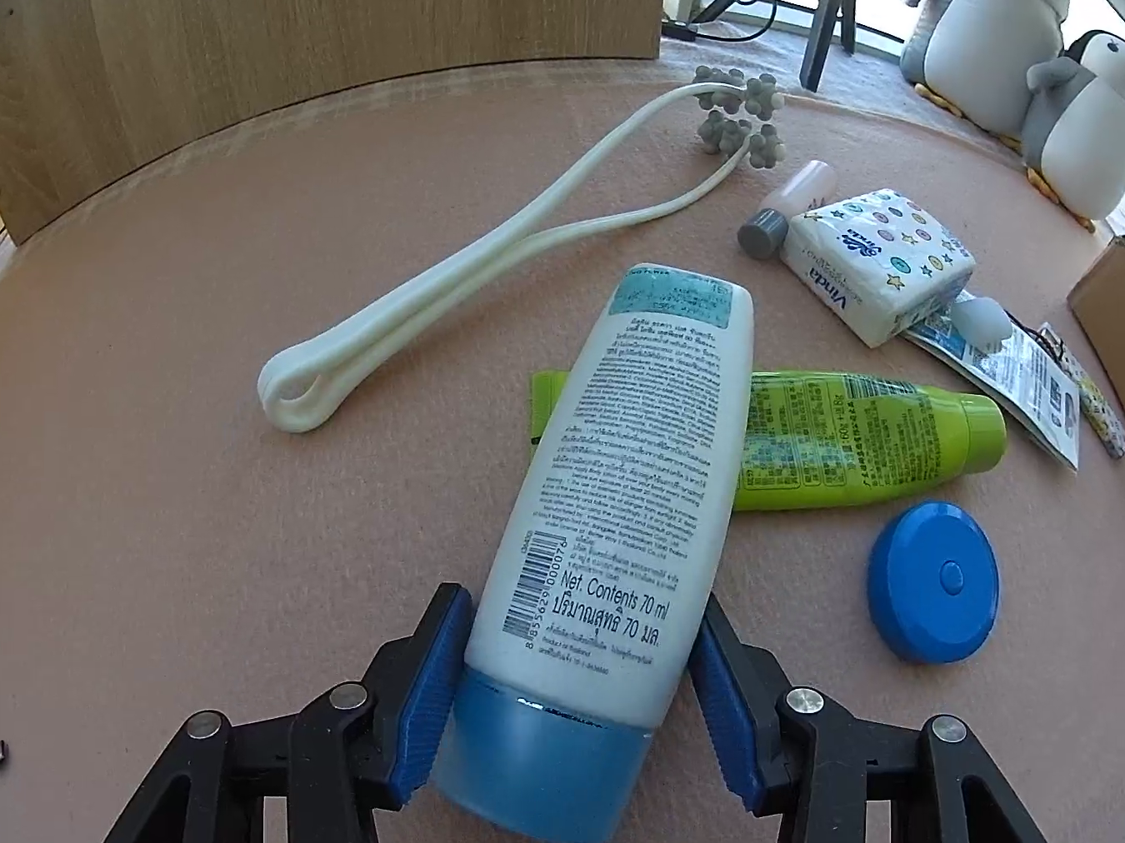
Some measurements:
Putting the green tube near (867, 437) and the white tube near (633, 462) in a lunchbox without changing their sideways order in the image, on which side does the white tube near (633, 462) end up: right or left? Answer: Left
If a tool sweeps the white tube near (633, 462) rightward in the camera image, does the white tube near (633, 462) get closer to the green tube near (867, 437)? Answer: Yes
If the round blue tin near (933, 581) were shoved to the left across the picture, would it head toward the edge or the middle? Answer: The middle
